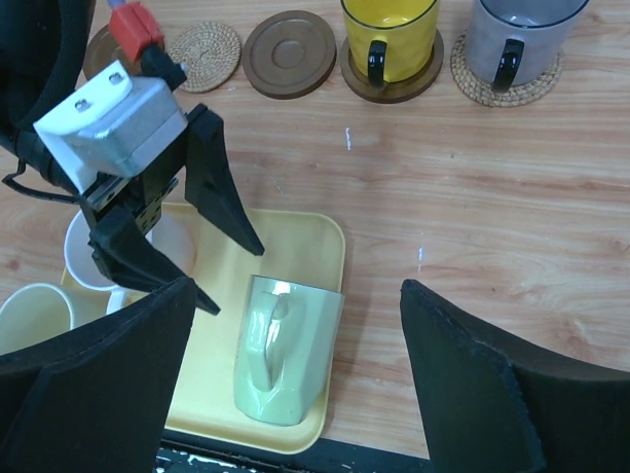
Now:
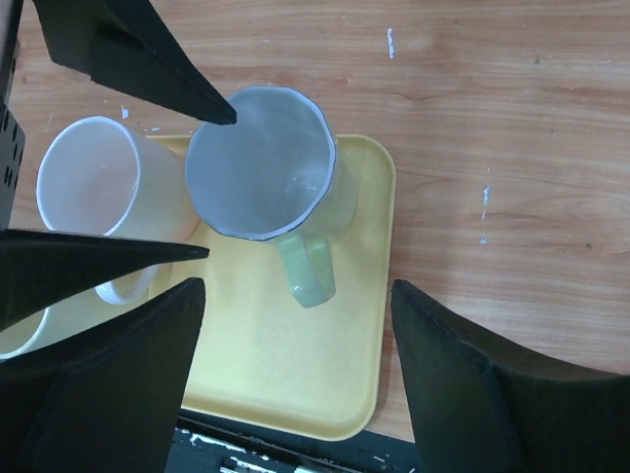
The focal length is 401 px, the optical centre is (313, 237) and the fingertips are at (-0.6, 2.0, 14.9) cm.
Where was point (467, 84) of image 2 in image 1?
[404, 171]
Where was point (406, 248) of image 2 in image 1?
[361, 293]
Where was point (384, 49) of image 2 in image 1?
[344, 143]
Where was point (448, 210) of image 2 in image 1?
[393, 264]
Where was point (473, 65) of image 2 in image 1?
[408, 157]
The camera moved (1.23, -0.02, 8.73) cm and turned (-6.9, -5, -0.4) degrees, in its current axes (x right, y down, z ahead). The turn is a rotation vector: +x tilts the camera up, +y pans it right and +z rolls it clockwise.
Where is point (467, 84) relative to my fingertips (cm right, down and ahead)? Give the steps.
Match in image 1: (404, 171)
Lens distortion: small
With the camera's turn undone = (404, 171) rotated by (6.9, 5, 0.4) degrees = (445, 119)
Disparity in y = 119 - 84 = 35 px
Pixels from centre = 119 - 237 = -118 px
Depth = (focal length * move down - pixels from centre * move ahead) / disparity = (401 * (-0.02) - (-118) * 8.73) / 35 = (-8.02 - (-1030.14)) / 35 = 1022.12 / 35 = 29.2 cm
Right of the camera = (x - centre x) * depth / focal length = (467 - 313) * 29.2 / 401 = 11.2 cm
Down from the camera = (y - centre y) * depth / focal length = (84 - 237) * 29.2 / 401 = -11.1 cm
Offset = (right, down, depth) - fingertips = (11.2, -11.1, 29.2) - (-0.6, 2.0, 14.9) = (11.8, -13.1, 14.3) cm
Would closing now pinch that exact spot? no
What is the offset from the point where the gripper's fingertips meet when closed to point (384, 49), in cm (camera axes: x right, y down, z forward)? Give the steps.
Match in image 1: (344, 143)
Lens distortion: small
With the camera's turn undone = (344, 143) rotated by (6.9, 5, 0.4) degrees = (382, 89)
Disparity in y = 89 - 49 = 40 px
Pixels from centre = 89 - 237 = -148 px
Depth = (focal length * move down - pixels from centre * move ahead) / disparity = (401 * (-0.02) - (-148) * 8.73) / 40 = (-8.02 - (-1292.04)) / 40 = 1284.02 / 40 = 32.1 cm
Right of the camera = (x - centre x) * depth / focal length = (384 - 313) * 32.1 / 401 = 5.7 cm
Down from the camera = (y - centre y) * depth / focal length = (49 - 237) * 32.1 / 401 = -15.0 cm
Offset = (right, down, depth) - fingertips = (5.7, -15.0, 32.1) - (-0.6, 2.0, 14.9) = (6.3, -17.0, 17.2) cm
Would closing now pinch that exact spot? no
